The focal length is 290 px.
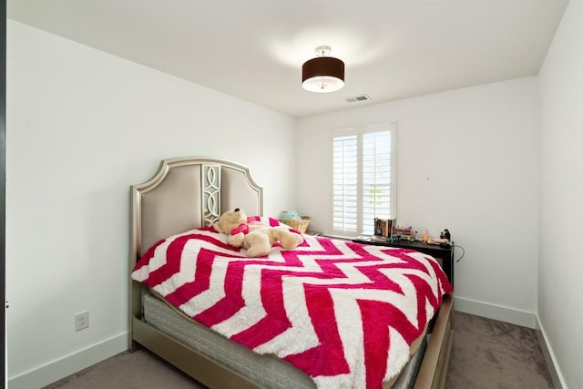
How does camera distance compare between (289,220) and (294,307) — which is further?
(289,220)

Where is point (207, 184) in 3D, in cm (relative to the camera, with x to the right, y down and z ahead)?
(-82, -10, 285)

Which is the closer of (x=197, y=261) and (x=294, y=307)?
(x=294, y=307)

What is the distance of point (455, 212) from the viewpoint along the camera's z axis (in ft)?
10.2

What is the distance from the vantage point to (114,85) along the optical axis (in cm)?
228

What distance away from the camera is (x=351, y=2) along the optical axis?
63.9 inches

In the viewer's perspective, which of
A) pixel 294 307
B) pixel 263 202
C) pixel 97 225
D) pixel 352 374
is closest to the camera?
pixel 352 374

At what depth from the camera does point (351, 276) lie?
5.96 feet

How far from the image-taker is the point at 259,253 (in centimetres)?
223

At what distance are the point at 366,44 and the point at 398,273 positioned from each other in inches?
62.8

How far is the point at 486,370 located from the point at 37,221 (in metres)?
3.26

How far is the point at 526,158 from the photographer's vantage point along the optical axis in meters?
2.76

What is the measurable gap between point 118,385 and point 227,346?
0.88m

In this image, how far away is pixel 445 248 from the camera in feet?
9.36

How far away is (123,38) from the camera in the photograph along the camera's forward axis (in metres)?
2.03

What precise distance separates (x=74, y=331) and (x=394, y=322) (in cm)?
218

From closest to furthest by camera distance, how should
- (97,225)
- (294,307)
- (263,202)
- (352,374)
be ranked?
(352,374) < (294,307) < (97,225) < (263,202)

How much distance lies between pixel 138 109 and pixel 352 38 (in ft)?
5.83

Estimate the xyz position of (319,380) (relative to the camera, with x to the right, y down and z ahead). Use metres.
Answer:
(0.12, 0.77, 1.22)

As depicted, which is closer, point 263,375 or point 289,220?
point 263,375

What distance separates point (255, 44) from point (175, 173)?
1270 mm

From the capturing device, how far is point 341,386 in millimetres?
1182

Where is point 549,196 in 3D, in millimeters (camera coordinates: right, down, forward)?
(1992, 14, 2256)
